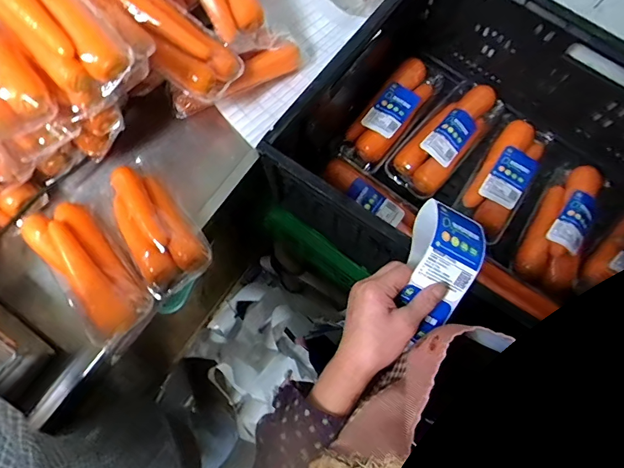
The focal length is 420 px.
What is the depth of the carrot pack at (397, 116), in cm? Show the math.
Opposite edges: (435, 65), (351, 163)
True size ≈ 23.4 cm
Apparent size = sqrt((435 - 351)^2 + (163 - 65)^2) = 129 px
Distance = focal length * true size / apparent size = 420 * 23.4 / 129 = 76.2 cm
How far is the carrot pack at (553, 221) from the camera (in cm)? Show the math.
Opposite edges: (581, 165), (544, 286)
True size ≈ 21.2 cm
Apparent size = sqrt((581 - 544)^2 + (286 - 165)^2) = 127 px
Distance = focal length * true size / apparent size = 420 * 21.2 / 127 = 70.1 cm
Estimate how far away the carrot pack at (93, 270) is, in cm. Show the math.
Opposite edges: (37, 212), (130, 328)
True size ≈ 20.5 cm
Apparent size = sqrt((130 - 37)^2 + (328 - 212)^2) = 149 px
Distance = focal length * true size / apparent size = 420 * 20.5 / 149 = 57.8 cm
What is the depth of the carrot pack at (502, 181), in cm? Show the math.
Opposite edges: (551, 135), (488, 241)
True size ≈ 21.1 cm
Apparent size = sqrt((551 - 488)^2 + (241 - 135)^2) = 123 px
Distance = focal length * true size / apparent size = 420 * 21.1 / 123 = 72.0 cm
